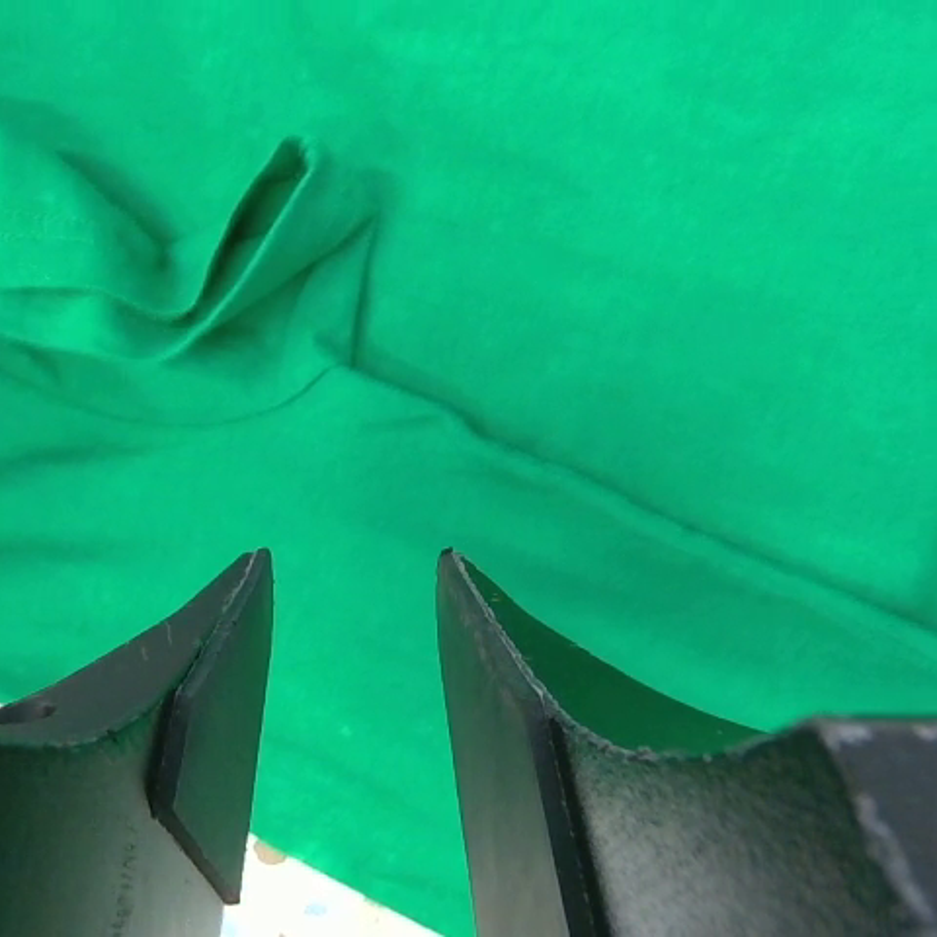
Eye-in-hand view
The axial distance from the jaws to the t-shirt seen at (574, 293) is 7 cm.
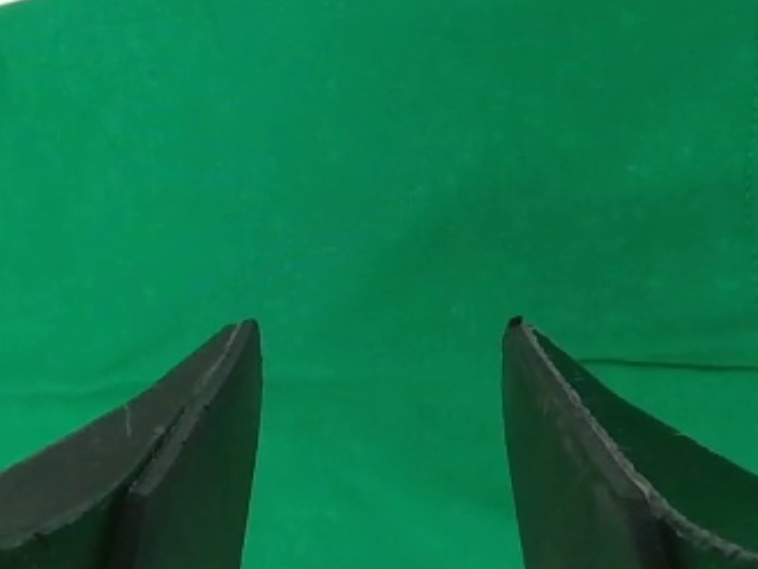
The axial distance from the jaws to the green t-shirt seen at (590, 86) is 7 cm.
